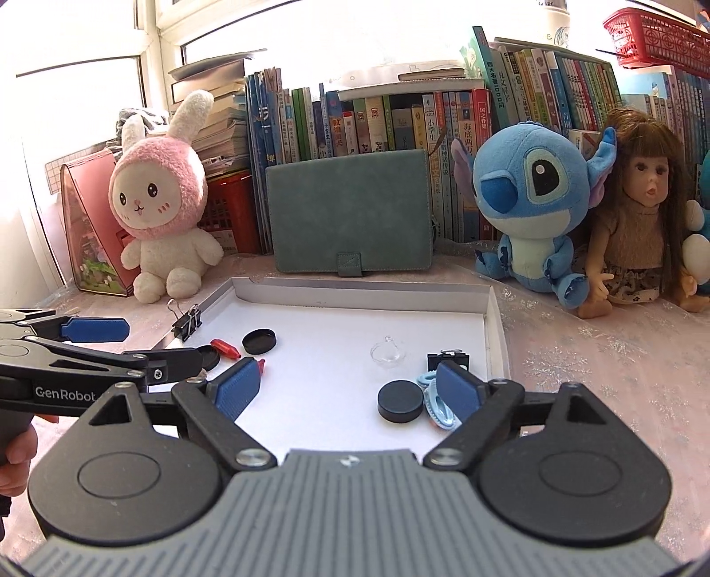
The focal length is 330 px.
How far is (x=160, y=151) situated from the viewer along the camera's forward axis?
36.3 cm

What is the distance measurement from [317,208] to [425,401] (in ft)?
0.93

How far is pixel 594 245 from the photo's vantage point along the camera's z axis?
0.995 ft

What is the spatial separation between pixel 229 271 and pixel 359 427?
350 millimetres

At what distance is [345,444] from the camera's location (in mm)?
207

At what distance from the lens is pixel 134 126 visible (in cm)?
40.1

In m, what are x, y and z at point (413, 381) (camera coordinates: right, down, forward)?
(0.050, 0.079, 0.251)

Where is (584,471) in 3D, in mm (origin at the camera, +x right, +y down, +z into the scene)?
(44, 35, 43)

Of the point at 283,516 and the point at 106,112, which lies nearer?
the point at 283,516

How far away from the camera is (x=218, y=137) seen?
0.43 meters

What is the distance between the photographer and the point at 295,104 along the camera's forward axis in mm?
435

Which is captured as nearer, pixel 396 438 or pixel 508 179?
pixel 396 438

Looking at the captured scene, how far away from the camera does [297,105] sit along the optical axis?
1.430ft

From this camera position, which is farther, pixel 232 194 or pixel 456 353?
pixel 232 194

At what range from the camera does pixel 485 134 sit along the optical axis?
36.6cm

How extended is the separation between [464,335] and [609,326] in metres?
0.17

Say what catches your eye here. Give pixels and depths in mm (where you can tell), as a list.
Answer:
- light blue clip (437, 406)
- black puck (400, 401): 222 mm
- blue plush (533, 199): 275 mm
- small black clip (448, 357)
- doll (639, 213)

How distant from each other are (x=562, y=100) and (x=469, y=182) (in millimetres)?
210
